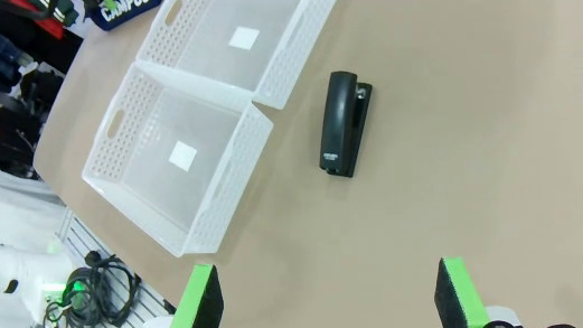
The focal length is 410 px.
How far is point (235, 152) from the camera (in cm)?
48.9
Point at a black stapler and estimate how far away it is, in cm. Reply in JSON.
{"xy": [348, 96], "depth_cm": 44.8}
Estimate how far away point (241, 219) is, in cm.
52.5
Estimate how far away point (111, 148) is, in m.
0.63
